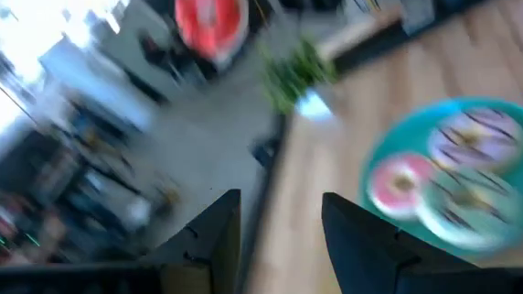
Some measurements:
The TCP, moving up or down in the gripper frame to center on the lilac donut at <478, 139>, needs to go 4cm down.
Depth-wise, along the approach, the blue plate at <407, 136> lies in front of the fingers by 28cm.
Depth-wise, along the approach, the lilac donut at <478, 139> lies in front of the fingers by 20cm.
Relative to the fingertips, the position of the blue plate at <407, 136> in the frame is higher.
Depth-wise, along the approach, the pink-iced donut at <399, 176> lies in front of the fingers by 23cm.
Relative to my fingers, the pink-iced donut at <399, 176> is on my right.
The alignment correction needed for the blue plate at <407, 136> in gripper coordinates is 19cm right and 6cm down.
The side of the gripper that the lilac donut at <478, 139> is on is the right.
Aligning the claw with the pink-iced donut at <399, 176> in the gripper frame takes 16cm right and 9cm down.
